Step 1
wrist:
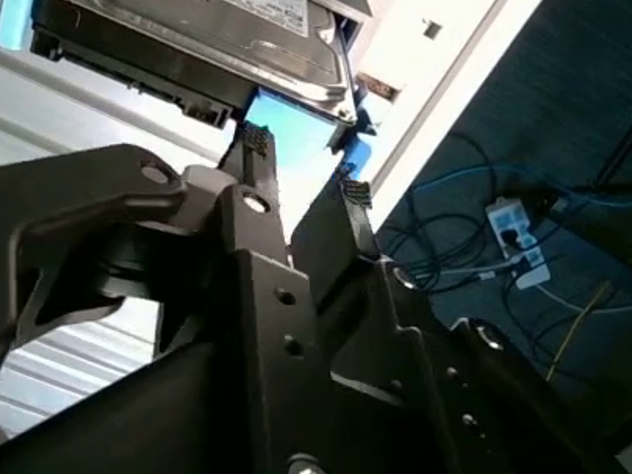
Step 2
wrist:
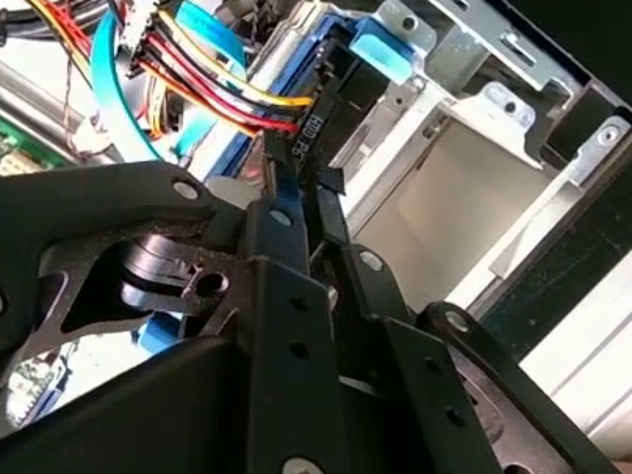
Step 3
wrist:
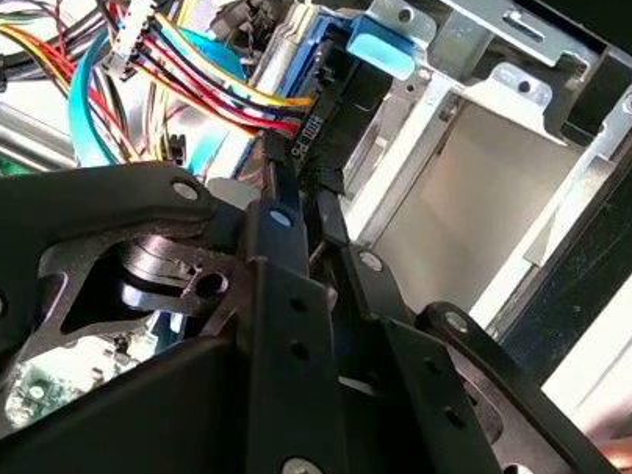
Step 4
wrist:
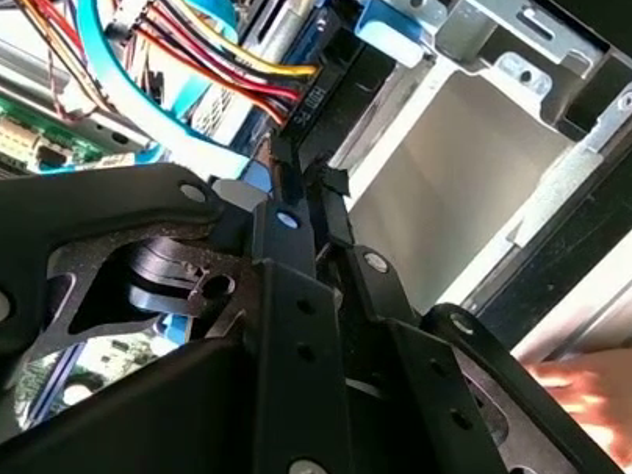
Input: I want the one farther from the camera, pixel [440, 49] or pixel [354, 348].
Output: Pixel [440, 49].
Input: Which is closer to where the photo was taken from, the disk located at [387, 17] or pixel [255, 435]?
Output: Pixel [255, 435].
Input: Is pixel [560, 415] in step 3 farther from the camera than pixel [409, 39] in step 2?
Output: Nope.
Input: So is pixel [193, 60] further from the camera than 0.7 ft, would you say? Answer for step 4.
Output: Nope.
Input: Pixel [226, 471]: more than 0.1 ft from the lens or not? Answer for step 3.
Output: Yep.
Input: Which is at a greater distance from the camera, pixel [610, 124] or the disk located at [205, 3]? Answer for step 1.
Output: Pixel [610, 124].
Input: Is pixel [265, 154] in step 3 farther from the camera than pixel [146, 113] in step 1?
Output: Nope.
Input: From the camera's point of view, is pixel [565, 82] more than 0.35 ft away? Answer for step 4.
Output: Yep.
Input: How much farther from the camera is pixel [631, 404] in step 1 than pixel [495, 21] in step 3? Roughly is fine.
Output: 5 ft.
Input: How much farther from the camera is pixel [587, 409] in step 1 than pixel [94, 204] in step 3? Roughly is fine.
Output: 5 ft.
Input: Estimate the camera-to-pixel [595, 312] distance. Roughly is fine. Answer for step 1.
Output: 5 ft.
